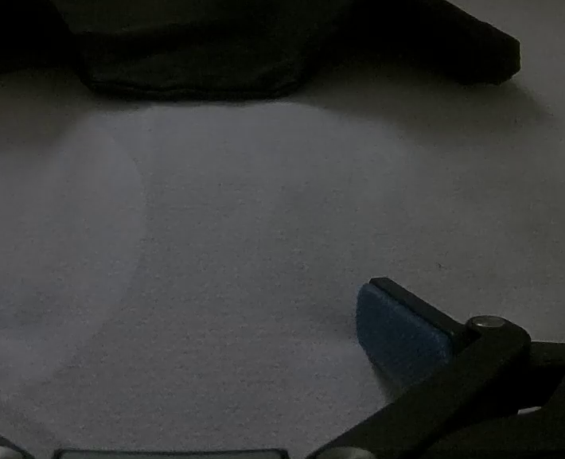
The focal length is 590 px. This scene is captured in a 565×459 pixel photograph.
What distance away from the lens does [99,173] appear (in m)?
0.173

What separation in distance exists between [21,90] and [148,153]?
6.8 centimetres

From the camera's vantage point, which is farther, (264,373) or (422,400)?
(264,373)

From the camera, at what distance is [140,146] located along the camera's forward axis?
18.6 cm

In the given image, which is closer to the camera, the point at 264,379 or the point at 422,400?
the point at 422,400

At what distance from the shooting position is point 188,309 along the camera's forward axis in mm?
136

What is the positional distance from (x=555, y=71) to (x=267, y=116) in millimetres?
176

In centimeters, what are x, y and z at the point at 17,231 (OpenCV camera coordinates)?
(-7.0, 0.2, 14.8)

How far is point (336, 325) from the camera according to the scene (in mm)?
138

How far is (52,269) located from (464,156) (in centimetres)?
14.3

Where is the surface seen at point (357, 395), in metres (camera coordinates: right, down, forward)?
(0.017, 0.035, 0.123)

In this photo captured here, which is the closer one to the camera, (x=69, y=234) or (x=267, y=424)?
(x=267, y=424)

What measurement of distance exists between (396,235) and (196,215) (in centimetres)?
5.7

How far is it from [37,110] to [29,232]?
69 millimetres

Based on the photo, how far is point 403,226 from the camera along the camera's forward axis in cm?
17.1

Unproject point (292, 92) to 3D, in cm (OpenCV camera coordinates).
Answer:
(0.5, -5.3, 22.8)

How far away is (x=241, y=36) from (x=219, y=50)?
18 millimetres

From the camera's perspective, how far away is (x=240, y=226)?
162 mm

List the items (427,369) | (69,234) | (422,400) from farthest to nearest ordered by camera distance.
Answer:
(69,234) → (427,369) → (422,400)

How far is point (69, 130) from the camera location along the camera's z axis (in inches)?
7.46

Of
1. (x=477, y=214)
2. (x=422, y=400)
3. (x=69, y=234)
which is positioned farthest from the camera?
(x=477, y=214)

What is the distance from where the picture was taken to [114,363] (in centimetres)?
12.1

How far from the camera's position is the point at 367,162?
19.5 cm
